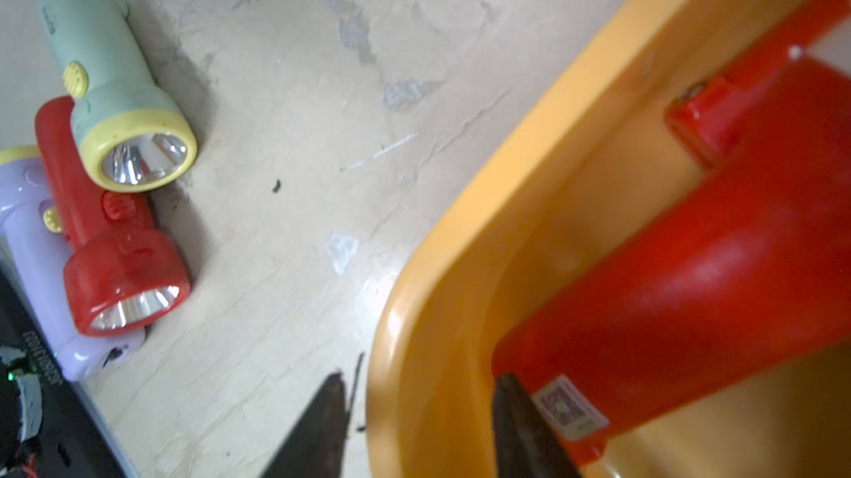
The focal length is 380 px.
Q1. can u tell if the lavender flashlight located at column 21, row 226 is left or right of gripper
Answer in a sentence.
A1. For alignment with the lavender flashlight located at column 21, row 226, the direction of travel is left.

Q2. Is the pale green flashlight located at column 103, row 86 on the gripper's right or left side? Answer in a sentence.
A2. From the hand's current position, the pale green flashlight located at column 103, row 86 is to the left.

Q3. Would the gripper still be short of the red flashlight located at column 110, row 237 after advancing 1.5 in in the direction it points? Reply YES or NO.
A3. YES.

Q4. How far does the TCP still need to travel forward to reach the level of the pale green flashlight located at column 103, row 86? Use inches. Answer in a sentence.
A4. To be level with the pale green flashlight located at column 103, row 86, the gripper must still advance 4.4 in.

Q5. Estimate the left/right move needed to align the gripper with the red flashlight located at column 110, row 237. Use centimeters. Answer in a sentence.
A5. I need to move sideways to line up with the red flashlight located at column 110, row 237, and the move is 14.6 cm left.

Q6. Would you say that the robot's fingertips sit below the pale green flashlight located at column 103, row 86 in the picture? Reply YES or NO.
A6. YES.

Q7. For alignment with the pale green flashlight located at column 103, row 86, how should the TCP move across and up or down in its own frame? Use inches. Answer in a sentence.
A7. To center the pale green flashlight located at column 103, row 86 on the tool axis, the gripper moves 5.9 in left and 1.9 in up.

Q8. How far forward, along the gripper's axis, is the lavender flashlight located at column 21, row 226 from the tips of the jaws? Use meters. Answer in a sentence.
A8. In the pointing direction, the distance still to close between the jaws and the lavender flashlight located at column 21, row 226 is 0.106 m.

